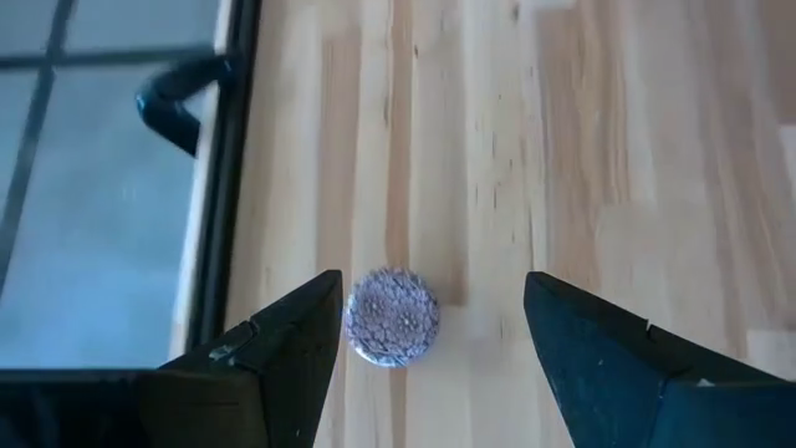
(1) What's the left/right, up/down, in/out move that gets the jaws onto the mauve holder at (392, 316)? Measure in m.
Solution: 0.016 m to the left; 0.084 m down; 0.122 m forward.
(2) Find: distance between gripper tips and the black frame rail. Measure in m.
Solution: 0.273 m.
